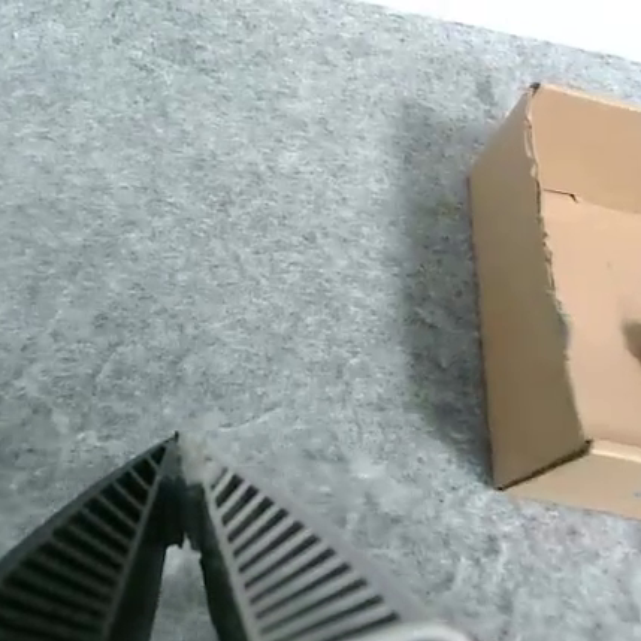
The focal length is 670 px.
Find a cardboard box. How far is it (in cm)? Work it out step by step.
Pixel: (520, 299)
Edges: (584, 93), (584, 508)
Size in the image = 508 − 93 = 415 px
True size ≈ 15.6 cm
Depth = focal length × true size / size in the image = 670 × 15.6 / 415 = 25.2 cm
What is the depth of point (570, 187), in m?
0.299
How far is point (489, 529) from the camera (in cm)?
22.9
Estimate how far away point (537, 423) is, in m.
0.215
